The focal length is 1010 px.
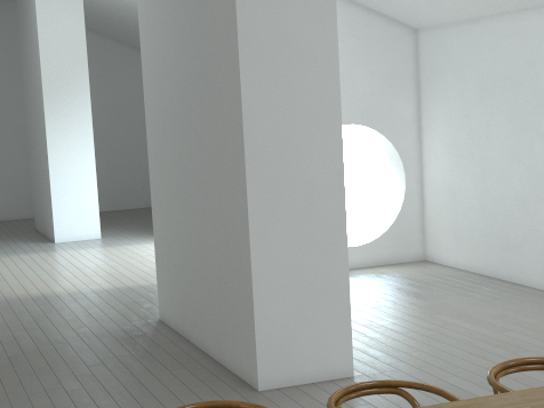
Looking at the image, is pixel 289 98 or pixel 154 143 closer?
pixel 289 98

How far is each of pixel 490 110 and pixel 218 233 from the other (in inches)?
160

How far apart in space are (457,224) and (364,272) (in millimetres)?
1132

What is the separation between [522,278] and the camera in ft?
32.6

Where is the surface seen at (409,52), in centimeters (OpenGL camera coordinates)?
(154, 170, -1146)

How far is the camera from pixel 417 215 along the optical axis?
11.6m

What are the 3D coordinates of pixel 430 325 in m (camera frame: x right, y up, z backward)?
(1.31, -1.01, -8.45)

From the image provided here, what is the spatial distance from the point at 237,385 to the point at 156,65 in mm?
2999

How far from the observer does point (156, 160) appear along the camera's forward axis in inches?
348

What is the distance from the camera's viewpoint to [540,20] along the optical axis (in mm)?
9350

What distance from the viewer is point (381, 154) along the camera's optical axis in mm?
26072

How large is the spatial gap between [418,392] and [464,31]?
5.09m

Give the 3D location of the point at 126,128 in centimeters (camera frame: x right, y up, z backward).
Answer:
(-282, 146, -1949)

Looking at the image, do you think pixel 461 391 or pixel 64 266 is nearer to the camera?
pixel 461 391

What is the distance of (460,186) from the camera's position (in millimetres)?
10886

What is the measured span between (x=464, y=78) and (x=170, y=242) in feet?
12.6

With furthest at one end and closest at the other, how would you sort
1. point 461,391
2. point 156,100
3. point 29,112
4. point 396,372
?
point 29,112, point 156,100, point 396,372, point 461,391

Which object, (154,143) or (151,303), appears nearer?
(154,143)

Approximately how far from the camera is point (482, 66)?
1029 centimetres

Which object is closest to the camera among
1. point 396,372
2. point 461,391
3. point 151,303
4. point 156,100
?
point 461,391

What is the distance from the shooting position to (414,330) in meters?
8.28

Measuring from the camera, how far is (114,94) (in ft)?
63.6

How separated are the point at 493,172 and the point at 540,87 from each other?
3.78ft
